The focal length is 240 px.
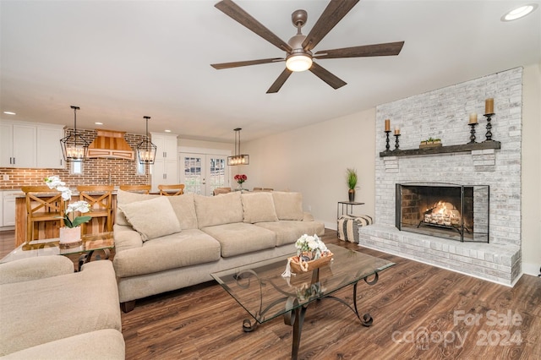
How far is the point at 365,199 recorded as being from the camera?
4.66 m

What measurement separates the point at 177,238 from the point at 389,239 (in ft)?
10.3

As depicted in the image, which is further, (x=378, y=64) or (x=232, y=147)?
(x=232, y=147)

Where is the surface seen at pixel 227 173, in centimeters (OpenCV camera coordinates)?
(-157, -23, 868)

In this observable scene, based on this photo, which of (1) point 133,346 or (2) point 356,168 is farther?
(2) point 356,168

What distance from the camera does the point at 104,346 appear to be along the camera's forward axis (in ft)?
3.14

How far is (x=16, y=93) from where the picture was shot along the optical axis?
357cm

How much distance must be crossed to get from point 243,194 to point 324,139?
2739 millimetres

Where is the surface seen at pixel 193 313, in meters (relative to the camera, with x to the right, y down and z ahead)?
(-0.68, 1.19, 2.09)

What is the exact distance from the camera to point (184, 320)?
199 cm

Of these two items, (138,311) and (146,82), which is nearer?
(138,311)

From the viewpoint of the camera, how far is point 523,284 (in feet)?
8.64

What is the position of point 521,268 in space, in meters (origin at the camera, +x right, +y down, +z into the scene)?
(3.11, 1.09, 2.91)

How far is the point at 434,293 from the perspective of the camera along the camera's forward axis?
2.44m

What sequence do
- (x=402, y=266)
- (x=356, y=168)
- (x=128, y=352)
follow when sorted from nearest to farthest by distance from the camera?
(x=128, y=352) < (x=402, y=266) < (x=356, y=168)

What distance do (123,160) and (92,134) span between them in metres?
0.96

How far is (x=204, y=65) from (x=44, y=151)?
17.4 feet

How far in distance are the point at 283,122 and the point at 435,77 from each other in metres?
3.09

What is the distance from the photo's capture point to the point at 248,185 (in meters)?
8.60

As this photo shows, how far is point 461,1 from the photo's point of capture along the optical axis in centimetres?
178

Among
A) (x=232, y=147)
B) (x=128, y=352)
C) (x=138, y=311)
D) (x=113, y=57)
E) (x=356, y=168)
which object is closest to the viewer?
(x=128, y=352)

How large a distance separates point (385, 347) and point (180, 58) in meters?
3.25

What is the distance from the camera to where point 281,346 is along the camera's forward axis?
65.7 inches
